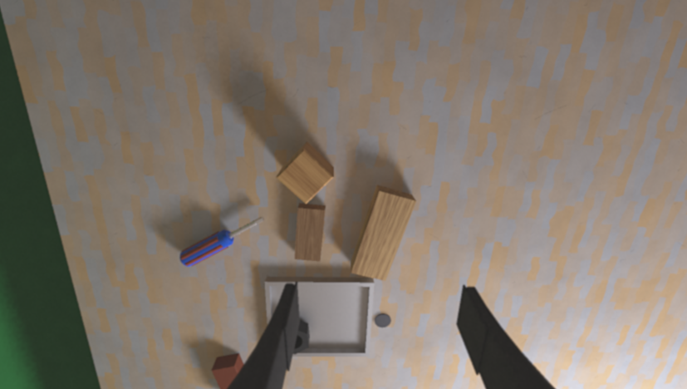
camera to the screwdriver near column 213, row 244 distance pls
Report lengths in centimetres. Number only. 38.8
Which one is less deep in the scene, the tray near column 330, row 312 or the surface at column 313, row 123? surface at column 313, row 123
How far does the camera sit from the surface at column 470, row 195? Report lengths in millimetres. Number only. 397
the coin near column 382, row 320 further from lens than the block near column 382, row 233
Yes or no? yes
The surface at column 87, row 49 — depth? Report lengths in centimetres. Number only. 33.6
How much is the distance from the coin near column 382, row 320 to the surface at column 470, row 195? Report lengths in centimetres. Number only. 20.7
